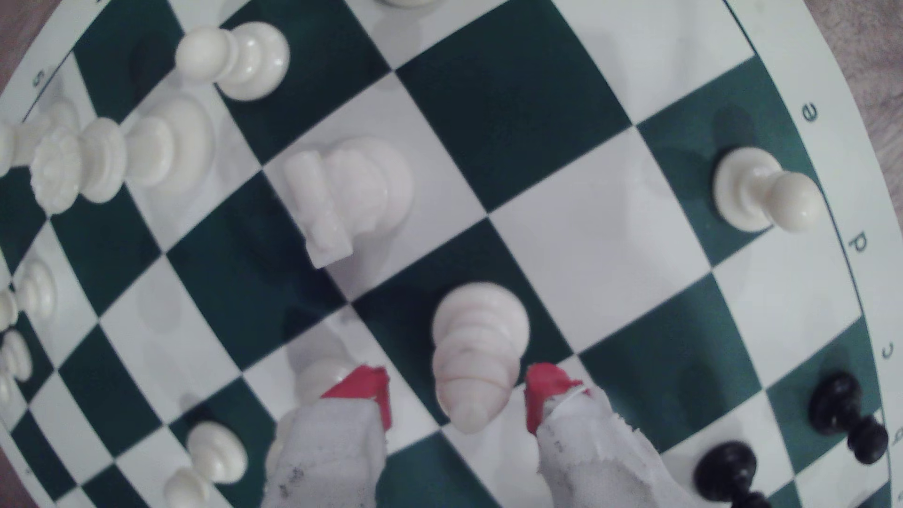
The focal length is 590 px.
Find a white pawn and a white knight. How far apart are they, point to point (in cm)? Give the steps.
White pawn: at (767, 195), depth ≈ 9.8 cm
White knight: at (349, 195), depth ≈ 9.8 cm
Offset across the image ≈ 7.8 cm
Depth offset = 9.8 − 9.8 = 0.0 cm
Straight-line distance = √(offset across the image² + depth offset²) = √(7.8² + 0.0²) = 7.8 cm
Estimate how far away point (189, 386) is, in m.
0.14
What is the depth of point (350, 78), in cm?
11.9
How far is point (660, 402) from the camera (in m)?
0.13
